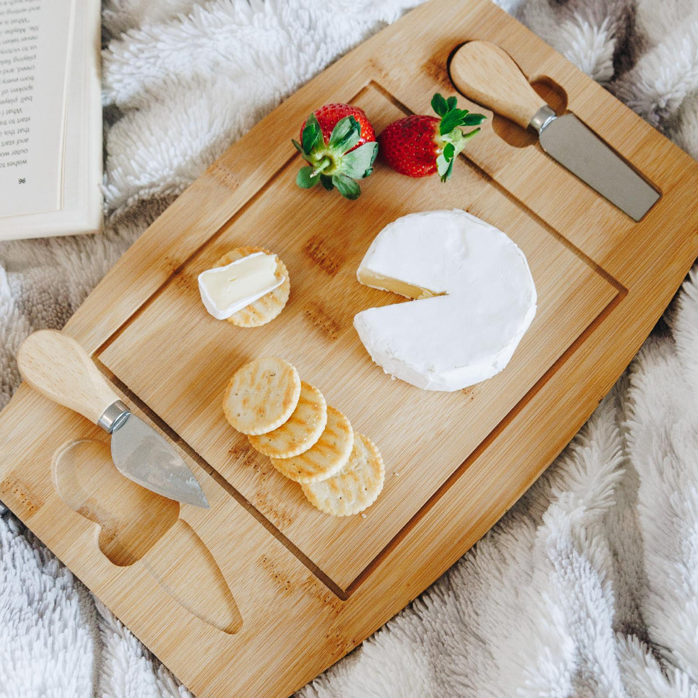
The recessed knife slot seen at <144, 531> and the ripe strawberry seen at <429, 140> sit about 26 cm from each other.
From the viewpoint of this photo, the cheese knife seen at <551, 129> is 54 cm away.
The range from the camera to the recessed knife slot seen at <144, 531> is 51 cm.
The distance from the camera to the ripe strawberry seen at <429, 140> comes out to 50 cm.
